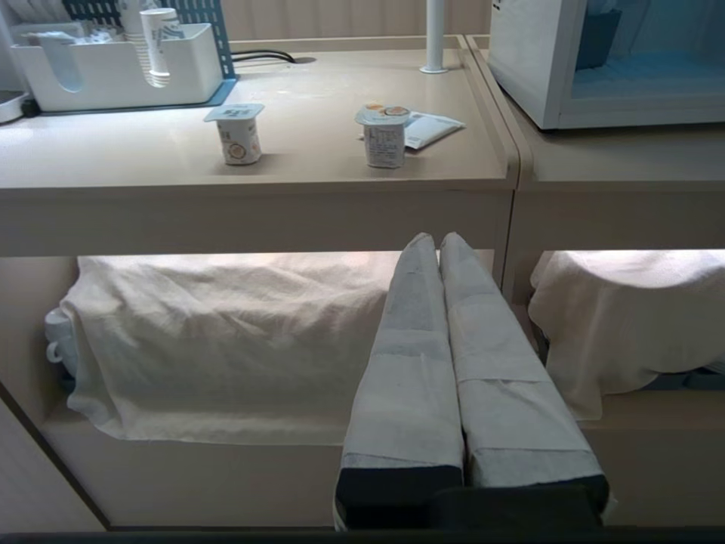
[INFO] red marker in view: 0
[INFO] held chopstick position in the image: no held chopstick in this image
[INFO] the white cloth at (229, 341) distance from lens: 90 centimeters
